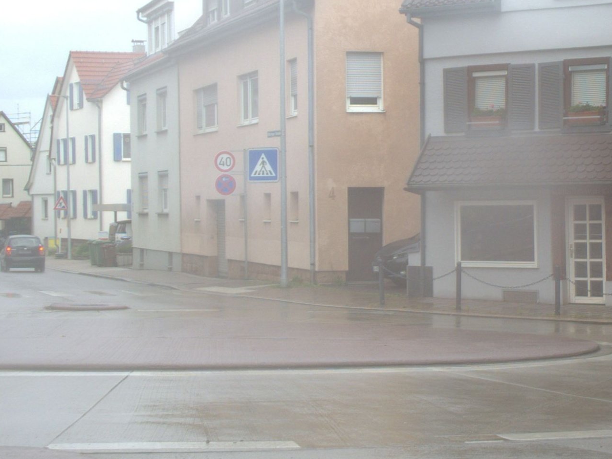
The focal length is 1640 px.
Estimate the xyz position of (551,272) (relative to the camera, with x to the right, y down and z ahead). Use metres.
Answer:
(4.52, 0.79, 30.24)

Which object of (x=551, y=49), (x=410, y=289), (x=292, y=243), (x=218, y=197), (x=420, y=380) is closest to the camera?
(x=420, y=380)

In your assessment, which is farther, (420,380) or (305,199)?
(305,199)

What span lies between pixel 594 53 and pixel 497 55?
2.00m

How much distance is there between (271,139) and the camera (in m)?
43.7

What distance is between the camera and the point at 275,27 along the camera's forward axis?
142ft

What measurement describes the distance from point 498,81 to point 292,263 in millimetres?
12071

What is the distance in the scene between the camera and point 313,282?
39.2 m

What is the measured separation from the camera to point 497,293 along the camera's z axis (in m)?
31.0

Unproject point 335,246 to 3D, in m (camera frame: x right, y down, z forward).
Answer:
(0.80, 0.45, 44.04)

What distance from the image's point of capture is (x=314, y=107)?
130ft

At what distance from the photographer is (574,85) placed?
29.8 m

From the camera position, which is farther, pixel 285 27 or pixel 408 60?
pixel 285 27

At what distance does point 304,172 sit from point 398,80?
11.6 ft

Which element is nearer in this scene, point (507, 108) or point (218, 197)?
point (507, 108)

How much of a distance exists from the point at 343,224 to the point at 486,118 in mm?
8220

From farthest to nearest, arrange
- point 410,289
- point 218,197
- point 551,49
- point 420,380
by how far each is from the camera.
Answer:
1. point 218,197
2. point 410,289
3. point 551,49
4. point 420,380

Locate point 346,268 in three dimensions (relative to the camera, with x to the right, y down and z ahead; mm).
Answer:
(944, 914, 38431)

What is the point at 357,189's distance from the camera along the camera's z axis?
144 ft

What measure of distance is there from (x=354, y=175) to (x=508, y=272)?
44.7 feet

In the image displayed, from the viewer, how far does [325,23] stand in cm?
3837

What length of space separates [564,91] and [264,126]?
15.4 metres

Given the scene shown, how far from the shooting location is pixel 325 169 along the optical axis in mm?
38559
